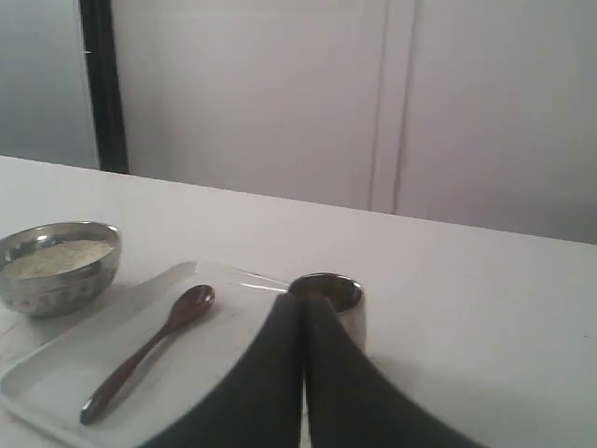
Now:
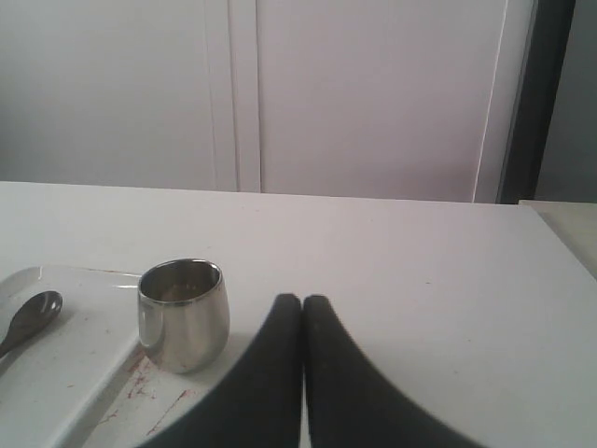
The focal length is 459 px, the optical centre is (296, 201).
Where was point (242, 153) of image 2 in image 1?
[379, 173]
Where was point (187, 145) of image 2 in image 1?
[327, 160]
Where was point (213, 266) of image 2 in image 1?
[356, 285]
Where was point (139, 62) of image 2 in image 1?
[292, 80]
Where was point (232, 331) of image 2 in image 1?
[371, 352]
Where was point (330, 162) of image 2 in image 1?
[473, 190]
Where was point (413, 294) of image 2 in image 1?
[570, 348]
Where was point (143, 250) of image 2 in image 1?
[283, 258]
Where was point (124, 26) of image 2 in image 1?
[282, 47]
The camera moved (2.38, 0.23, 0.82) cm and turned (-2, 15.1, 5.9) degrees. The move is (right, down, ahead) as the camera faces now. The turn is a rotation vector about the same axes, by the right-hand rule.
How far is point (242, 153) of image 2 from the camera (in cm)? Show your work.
In image 1: (379, 173)
Lens distortion: small
Without the rotation = (379, 173) rotated by (2, -15.1, -5.9) degrees = (253, 155)
Shift in x = 253 − 242 = 11 px
Pixels from centre = 253 − 296 = -43 px
Depth = (focal length × move right − pixels from centre × move ahead) / shift = (459 × 2.38 − (-43) × 0.82) / 11 = (1092.42 − (-35.26)) / 11 = 1127.68 / 11 = 102.5 cm
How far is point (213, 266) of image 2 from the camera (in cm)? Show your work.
In image 1: (356, 285)
Lens distortion: small
Without the rotation = (356, 285) rotated by (2, -15.1, -5.9) degrees = (242, 268)
Shift in x = 242 − 213 = 29 px
Pixels from centre = 242 − 296 = -54 px
Depth = (focal length × move right − pixels from centre × move ahead) / shift = (459 × 2.38 − (-54) × 0.82) / 29 = (1092.42 − (-44.28)) / 29 = 1136.7 / 29 = 39.2 cm
